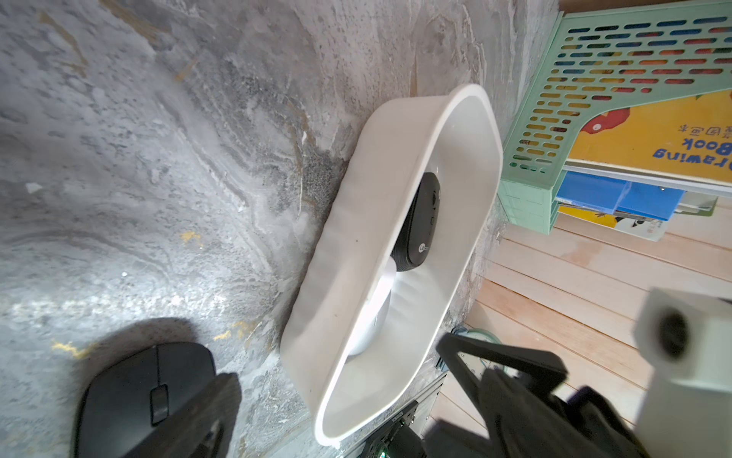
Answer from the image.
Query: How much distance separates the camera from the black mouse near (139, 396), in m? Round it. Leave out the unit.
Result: 0.12
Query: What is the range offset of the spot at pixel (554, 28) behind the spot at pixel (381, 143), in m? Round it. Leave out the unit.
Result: 0.24
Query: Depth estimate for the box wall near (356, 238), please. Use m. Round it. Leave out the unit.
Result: 0.16
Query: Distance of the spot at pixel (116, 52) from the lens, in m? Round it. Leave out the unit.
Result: 0.09
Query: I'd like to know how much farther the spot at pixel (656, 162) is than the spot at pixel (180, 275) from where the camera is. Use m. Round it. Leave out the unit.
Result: 0.18
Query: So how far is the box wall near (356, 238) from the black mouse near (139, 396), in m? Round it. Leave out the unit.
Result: 0.13
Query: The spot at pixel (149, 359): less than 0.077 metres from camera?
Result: no
